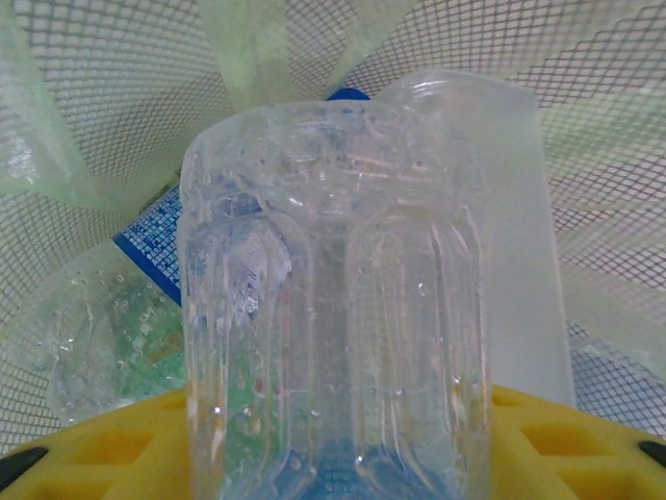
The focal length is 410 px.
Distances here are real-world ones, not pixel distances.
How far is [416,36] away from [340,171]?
0.256ft

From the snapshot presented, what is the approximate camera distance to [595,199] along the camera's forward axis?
5.71 inches

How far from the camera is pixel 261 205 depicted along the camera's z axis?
2.75 inches

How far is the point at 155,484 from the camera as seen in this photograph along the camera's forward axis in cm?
6.0

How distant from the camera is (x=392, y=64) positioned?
14.4 centimetres

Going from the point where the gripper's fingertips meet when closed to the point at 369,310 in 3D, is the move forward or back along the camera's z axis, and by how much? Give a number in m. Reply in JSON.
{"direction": "back", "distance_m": 0.028}

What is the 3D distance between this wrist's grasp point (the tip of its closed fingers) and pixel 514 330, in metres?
0.10

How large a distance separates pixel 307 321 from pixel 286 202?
0.02 metres

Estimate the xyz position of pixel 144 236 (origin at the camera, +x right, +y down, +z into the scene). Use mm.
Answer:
(-61, -4, 131)

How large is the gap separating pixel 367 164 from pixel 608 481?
60 mm

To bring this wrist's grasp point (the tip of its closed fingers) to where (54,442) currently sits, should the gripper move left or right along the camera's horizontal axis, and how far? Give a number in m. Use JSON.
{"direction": "left", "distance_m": 0.047}

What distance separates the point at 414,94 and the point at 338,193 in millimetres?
94

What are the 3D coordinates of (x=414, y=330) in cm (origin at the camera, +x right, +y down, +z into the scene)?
(1.3, 1.3, 6.7)

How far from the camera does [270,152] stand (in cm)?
7.2

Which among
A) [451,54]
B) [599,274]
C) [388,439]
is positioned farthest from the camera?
[599,274]

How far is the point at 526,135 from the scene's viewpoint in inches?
5.82

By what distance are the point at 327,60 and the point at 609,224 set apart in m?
0.12

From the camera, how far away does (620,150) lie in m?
0.13

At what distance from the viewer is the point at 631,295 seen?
0.15 metres

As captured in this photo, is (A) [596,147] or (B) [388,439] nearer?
(B) [388,439]

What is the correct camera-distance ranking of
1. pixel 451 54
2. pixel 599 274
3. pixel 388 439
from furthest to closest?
pixel 599 274, pixel 451 54, pixel 388 439

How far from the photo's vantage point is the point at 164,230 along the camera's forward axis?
5.19 inches

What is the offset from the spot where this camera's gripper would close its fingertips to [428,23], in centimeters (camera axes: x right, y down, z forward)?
(2.6, -10.0, 2.3)

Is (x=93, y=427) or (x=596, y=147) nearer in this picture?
(x=93, y=427)

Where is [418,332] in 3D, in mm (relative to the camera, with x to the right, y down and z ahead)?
(14, 14, 67)
